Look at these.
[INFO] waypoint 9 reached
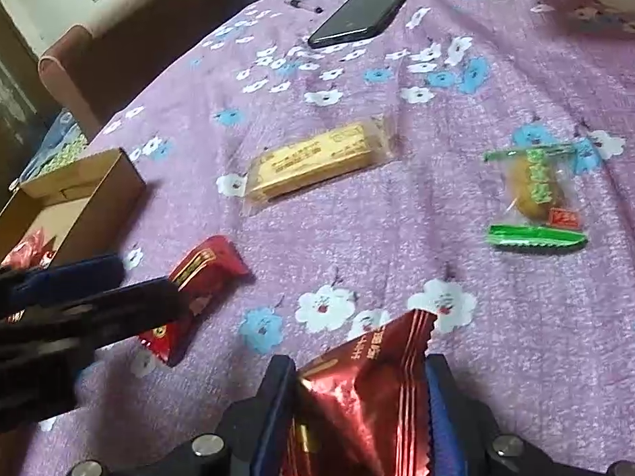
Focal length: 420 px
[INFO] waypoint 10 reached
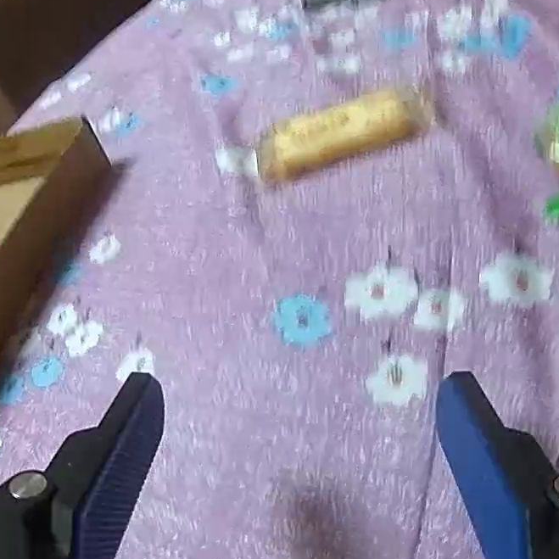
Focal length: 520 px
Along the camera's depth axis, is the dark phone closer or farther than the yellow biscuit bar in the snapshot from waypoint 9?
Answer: farther
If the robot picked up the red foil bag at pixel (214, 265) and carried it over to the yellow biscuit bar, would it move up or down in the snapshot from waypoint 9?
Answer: up
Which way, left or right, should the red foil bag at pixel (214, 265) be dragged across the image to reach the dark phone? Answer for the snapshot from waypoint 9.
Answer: right
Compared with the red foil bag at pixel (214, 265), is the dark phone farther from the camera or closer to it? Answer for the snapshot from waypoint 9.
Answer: farther
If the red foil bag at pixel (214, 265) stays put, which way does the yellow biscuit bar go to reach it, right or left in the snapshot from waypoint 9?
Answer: left
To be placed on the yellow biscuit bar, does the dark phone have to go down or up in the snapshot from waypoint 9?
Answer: down
